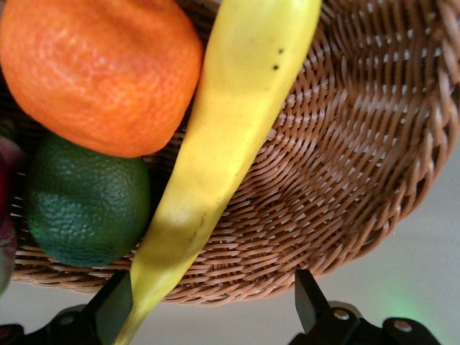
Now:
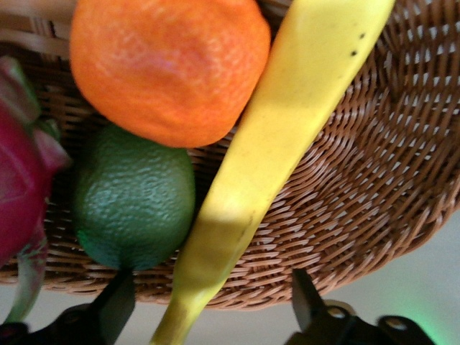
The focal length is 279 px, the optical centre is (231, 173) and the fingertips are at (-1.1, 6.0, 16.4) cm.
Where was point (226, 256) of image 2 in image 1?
[178, 257]
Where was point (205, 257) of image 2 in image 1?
[158, 257]
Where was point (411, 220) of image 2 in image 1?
[361, 225]
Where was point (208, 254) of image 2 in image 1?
[160, 255]
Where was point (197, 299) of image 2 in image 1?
[148, 296]
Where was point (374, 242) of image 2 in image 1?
[327, 246]
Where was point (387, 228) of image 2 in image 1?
[340, 232]
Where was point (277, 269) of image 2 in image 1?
[237, 268]
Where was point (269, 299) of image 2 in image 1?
[227, 296]
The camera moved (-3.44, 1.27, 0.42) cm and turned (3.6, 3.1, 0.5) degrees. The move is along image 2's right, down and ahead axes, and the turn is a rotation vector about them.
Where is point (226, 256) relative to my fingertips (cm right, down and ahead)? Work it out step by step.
Same point in image 1: (178, 257)
Lens distortion: small
With the camera's turn undone = (178, 257) rotated by (-3.6, -3.1, -0.5) degrees = (162, 278)
Disparity in x = 162 - 226 = -64 px
Pixels from centre = 162 - 231 = -69 px
Depth = (focal length * move right - pixels from centre * move ahead) / disparity = (279 * (-3.44) - (-69) * 0.42) / (-64) = (-959.76 - (-28.98)) / (-64) = -930.78 / (-64) = 14.5 cm
Right of the camera = (x - centre x) * depth / focal length = (226 - 231) * 14.5 / 279 = -0.3 cm
Down from the camera = (y - centre y) * depth / focal length = (256 - 173) * 14.5 / 279 = 4.3 cm
From the fingertips = (right, down, depth) - fingertips = (-0.3, 4.3, 14.5) - (-1.1, 6.0, 16.4) = (0.8, -1.7, -1.9) cm
Would the fingertips close on that exact spot? no
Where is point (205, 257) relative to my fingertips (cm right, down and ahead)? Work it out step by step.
Same point in image 1: (158, 257)
Lens distortion: small
With the camera's turn undone = (158, 257) rotated by (-3.6, -3.1, -0.5) degrees = (141, 279)
Disparity in x = 141 - 205 = -64 px
Pixels from centre = 141 - 231 = -90 px
Depth = (focal length * move right - pixels from centre * move ahead) / disparity = (279 * (-3.44) - (-90) * 0.42) / (-64) = (-959.76 - (-37.8)) / (-64) = -921.96 / (-64) = 14.4 cm
Right of the camera = (x - centre x) * depth / focal length = (205 - 231) * 14.4 / 279 = -1.3 cm
Down from the camera = (y - centre y) * depth / focal length = (257 - 173) * 14.4 / 279 = 4.3 cm
From the fingertips = (right, down, depth) - fingertips = (-1.3, 4.3, 14.4) - (-1.1, 6.0, 16.4) = (-0.2, -1.7, -2.0) cm
Would the fingertips close on that exact spot? no
